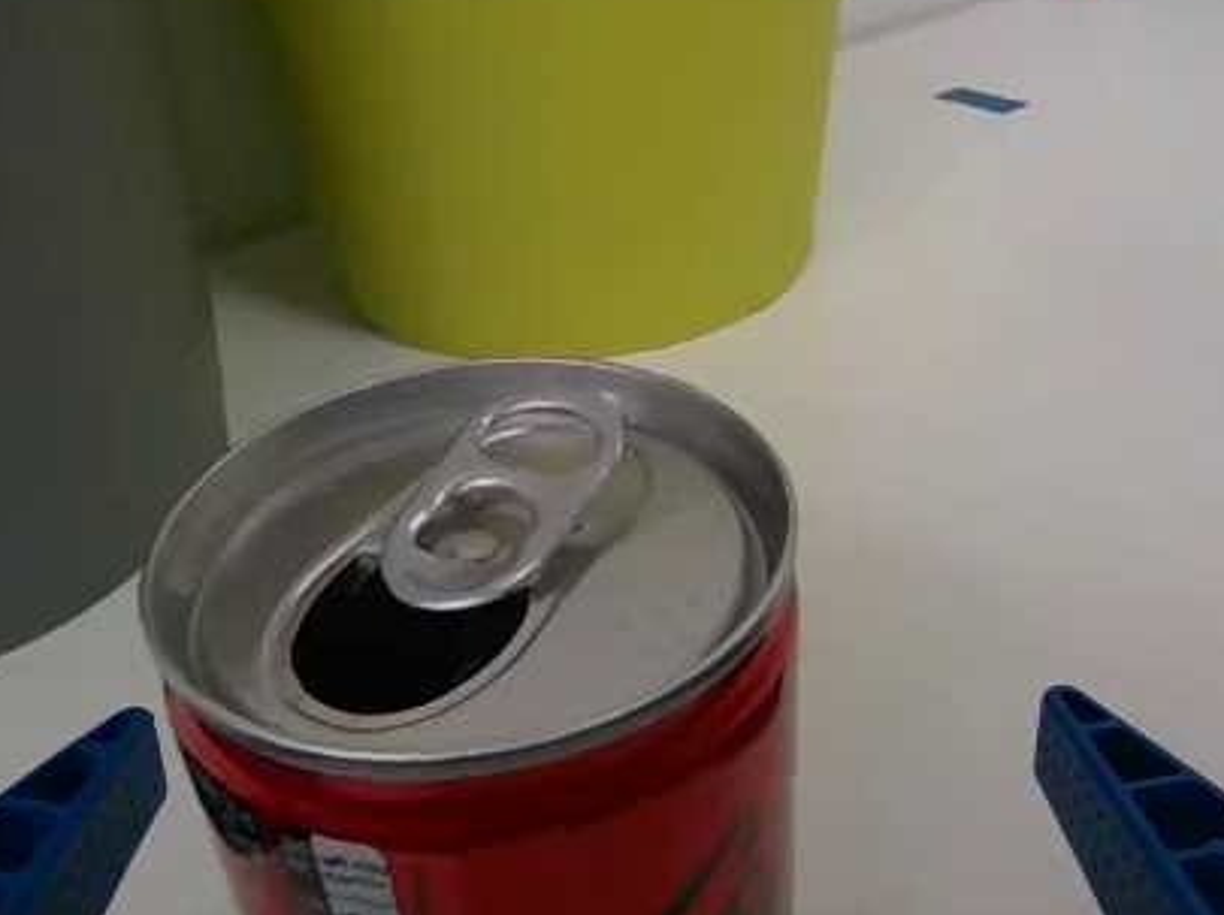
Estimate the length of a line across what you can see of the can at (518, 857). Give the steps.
Physical span ≈ 4.8 cm
Edges: (222, 857), (790, 857)
Span in the image = 790 − 222 = 568 px
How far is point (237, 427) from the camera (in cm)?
32.3
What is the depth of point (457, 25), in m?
0.285
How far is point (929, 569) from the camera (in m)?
0.245
